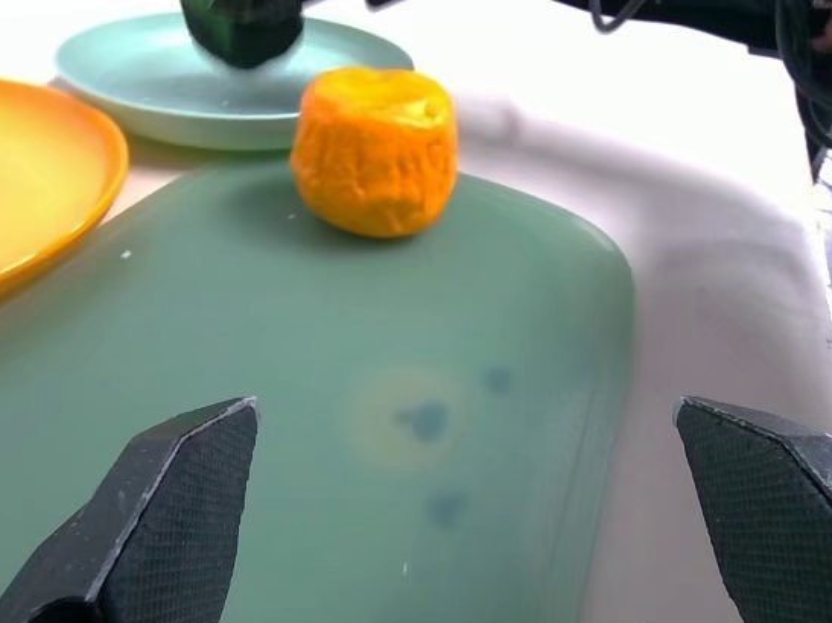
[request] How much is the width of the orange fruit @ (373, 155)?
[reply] Maybe 7cm.
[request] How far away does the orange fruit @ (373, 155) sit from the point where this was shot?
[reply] The camera is 23cm from the orange fruit @ (373, 155).
